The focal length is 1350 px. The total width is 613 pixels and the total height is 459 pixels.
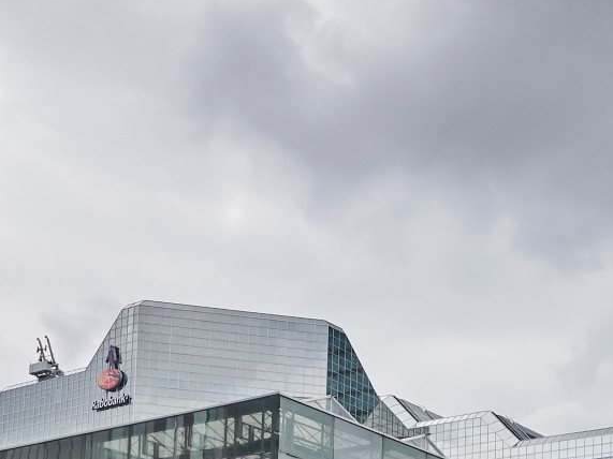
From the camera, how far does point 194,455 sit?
31.7 metres

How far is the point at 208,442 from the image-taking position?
31.5 m

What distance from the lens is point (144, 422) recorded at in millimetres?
33065

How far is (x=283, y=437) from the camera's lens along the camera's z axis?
3027 centimetres

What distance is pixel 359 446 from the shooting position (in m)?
32.9

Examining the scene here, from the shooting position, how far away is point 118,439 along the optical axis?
33726 mm

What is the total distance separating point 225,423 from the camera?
31248 millimetres

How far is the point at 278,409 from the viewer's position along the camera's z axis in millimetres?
30362
